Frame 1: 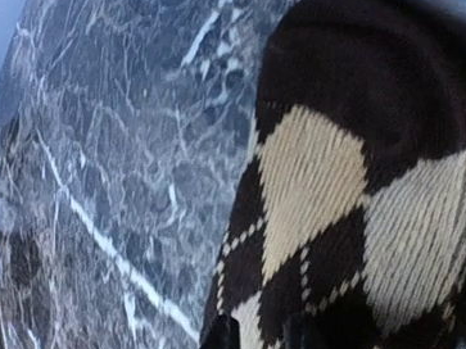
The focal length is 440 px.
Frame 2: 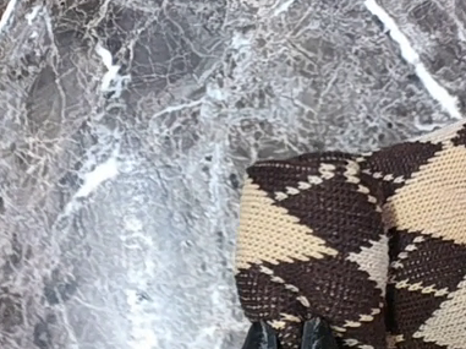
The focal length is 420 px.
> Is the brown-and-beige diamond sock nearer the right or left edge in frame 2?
right
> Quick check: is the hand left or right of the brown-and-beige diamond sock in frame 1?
left
